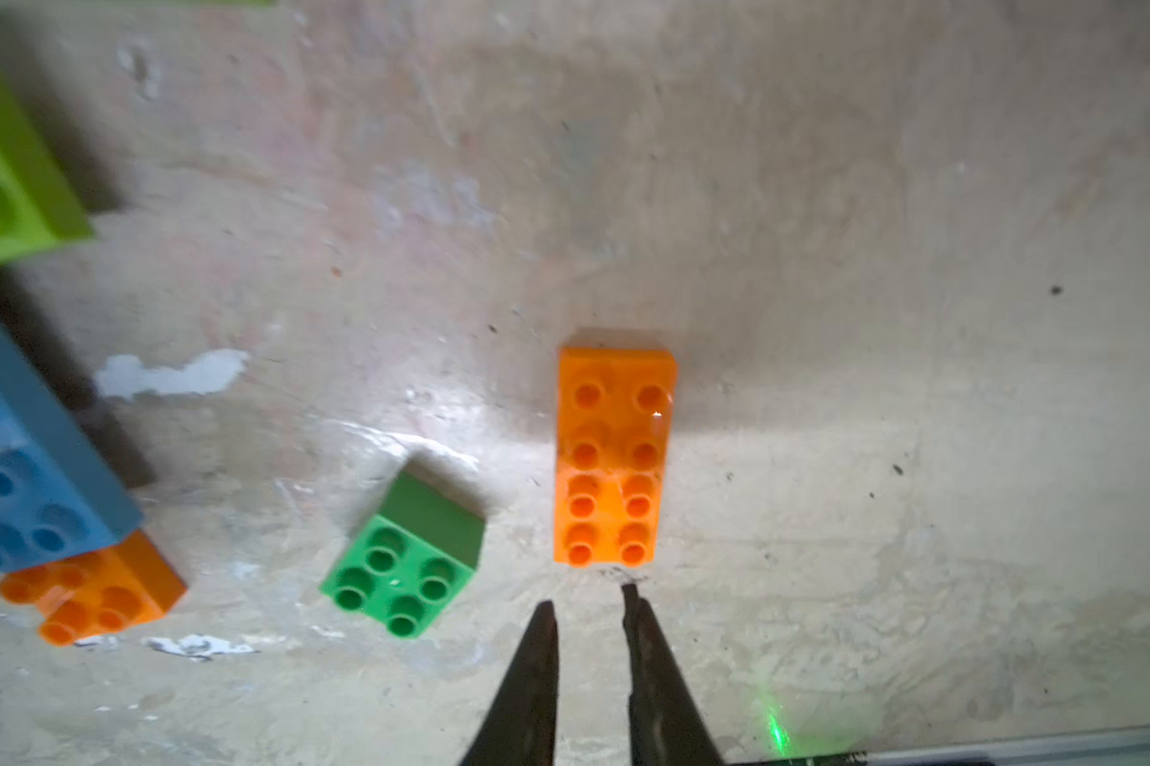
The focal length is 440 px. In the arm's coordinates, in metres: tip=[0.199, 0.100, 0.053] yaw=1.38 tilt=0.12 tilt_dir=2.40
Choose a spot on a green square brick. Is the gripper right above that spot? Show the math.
Green square brick: pixel (405, 568)
Going straight down, the gripper lands at: (584, 521)
Error right in the image ~ -0.050 m
Error up in the image ~ -0.008 m
Image right, in the arm's axes = (cos(yaw), sin(yaw)) = (cos(1.38), sin(1.38)) = (0.190, 0.982)
Image up, in the arm's axes = (-sin(yaw), cos(yaw)) = (-0.982, 0.190)
Move = error right * image right + error up * image up = -0.050 * (0.190, 0.982) + (-0.008) * (-0.982, 0.190) = (-0.002, -0.051) m
Goal = tip + move = (0.199, 0.100) + (-0.002, -0.051) = (0.197, 0.049) m
Length of the move = sqrt((-0.002)**2 + (-0.051)**2) = 0.051 m
Lined up (within 0.02 m)? 0.051 >= 0.02, so no
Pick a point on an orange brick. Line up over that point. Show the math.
Orange brick: pixel (615, 385)
Going straight down, the gripper lands at: (584, 521)
Error right in the image ~ 0.008 m
Error up in the image ~ 0.038 m
Image right, in the arm's axes = (cos(yaw), sin(yaw)) = (cos(1.38), sin(1.38)) = (0.190, 0.982)
Image up, in the arm's axes = (-sin(yaw), cos(yaw)) = (-0.982, 0.190)
Move = error right * image right + error up * image up = 0.008 * (0.190, 0.982) + 0.038 * (-0.982, 0.190) = (-0.036, 0.015) m
Goal = tip + move = (0.199, 0.100) + (-0.036, 0.015) = (0.163, 0.115) m
Length of the move = sqrt((-0.036)**2 + 0.015**2) = 0.039 m
Lined up before moving (within 0.02 m)? 0.039 >= 0.02, so no
